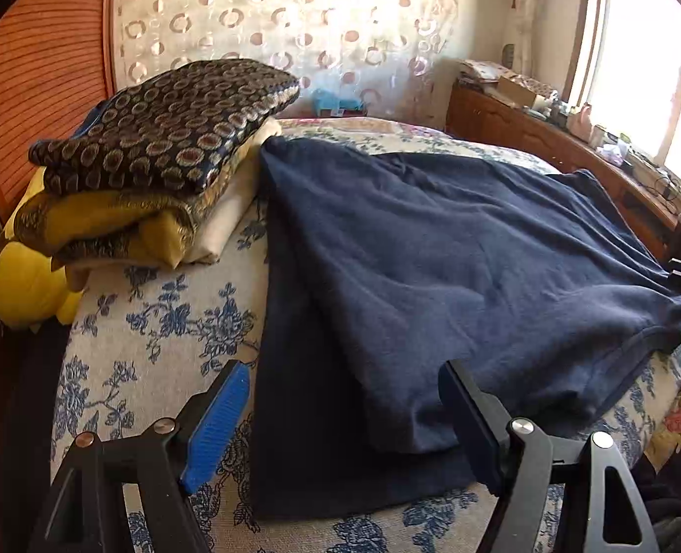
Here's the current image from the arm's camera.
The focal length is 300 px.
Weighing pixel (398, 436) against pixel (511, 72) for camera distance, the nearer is pixel (398, 436).
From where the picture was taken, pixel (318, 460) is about 4.3 inches away.
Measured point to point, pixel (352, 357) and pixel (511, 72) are 89.4 inches apart.
